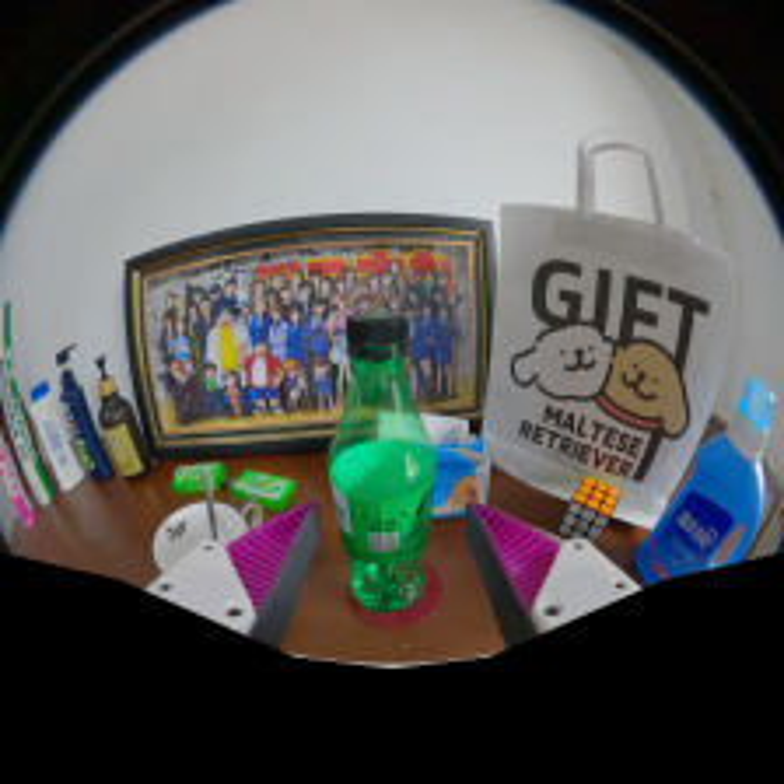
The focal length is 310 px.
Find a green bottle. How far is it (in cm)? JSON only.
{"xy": [383, 456], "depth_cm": 15.2}
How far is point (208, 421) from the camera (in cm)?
43.0
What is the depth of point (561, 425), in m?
0.33
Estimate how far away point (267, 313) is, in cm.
41.5
